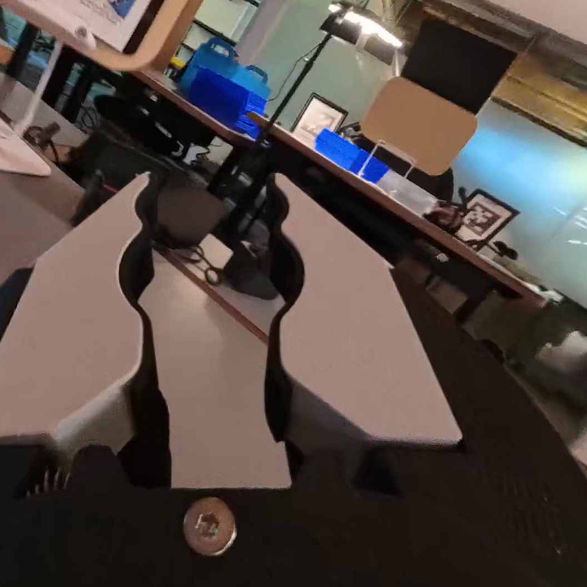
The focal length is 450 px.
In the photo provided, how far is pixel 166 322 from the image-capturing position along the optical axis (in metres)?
0.392

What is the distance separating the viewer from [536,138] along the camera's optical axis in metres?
3.517

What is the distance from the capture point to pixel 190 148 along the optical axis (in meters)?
2.521

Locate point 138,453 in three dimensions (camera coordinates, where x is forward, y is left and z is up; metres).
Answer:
(0.260, 0.093, -0.088)

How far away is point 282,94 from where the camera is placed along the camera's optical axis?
3786 mm

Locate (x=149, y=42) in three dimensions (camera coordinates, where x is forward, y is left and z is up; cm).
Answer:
(43.5, 16.3, 28.0)

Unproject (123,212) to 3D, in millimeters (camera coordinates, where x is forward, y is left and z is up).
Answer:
(104, 44, 21)

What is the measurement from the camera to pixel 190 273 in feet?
1.653

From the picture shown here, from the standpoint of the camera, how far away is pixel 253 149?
5.372 ft

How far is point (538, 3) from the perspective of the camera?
325.2 centimetres

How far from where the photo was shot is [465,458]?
70mm

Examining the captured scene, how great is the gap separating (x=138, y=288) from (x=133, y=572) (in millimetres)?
61

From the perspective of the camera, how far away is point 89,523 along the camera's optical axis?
0.052 metres
